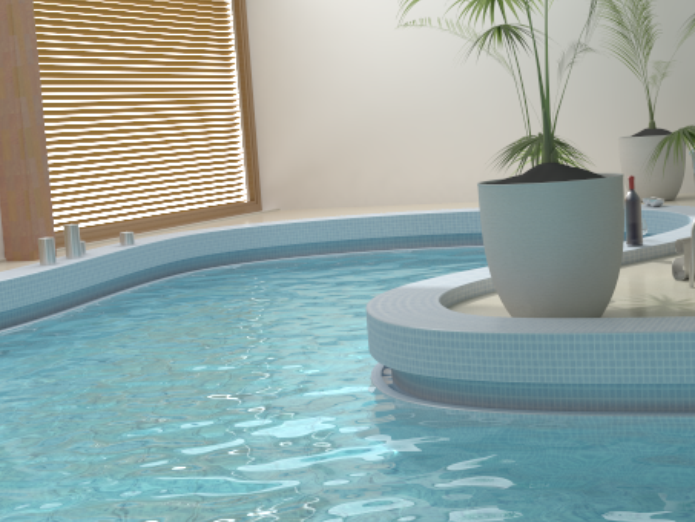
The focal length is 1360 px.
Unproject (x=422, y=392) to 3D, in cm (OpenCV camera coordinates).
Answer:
(33, 57, 593)

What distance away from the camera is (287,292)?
10.1m

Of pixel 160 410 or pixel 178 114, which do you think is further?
pixel 178 114

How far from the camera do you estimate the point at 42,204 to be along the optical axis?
11498mm

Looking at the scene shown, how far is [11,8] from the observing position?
1119 cm

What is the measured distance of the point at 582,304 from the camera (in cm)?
592

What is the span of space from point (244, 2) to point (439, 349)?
10.8m

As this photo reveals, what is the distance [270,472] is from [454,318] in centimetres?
137

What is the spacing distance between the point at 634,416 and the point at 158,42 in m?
10.3

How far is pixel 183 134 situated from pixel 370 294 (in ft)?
19.5

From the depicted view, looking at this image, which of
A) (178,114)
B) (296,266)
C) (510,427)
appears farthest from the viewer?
(178,114)

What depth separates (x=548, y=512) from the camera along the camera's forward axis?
4.10m

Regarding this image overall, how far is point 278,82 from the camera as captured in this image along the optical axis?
15.8 meters

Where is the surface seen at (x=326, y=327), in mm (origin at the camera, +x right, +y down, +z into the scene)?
(-126, 401, 8208)

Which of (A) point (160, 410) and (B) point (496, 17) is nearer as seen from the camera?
(A) point (160, 410)

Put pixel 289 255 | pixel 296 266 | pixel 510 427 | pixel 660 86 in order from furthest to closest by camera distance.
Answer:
pixel 660 86, pixel 289 255, pixel 296 266, pixel 510 427

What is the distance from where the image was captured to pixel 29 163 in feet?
37.3

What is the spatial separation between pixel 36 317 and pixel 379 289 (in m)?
2.42

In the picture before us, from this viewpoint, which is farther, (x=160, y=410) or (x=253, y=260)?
(x=253, y=260)

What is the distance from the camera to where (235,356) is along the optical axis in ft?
24.3

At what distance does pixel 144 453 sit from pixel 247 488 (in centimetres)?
78

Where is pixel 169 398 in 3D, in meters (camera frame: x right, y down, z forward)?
(-0.82, 0.64, 6.37)

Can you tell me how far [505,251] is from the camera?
19.5 feet
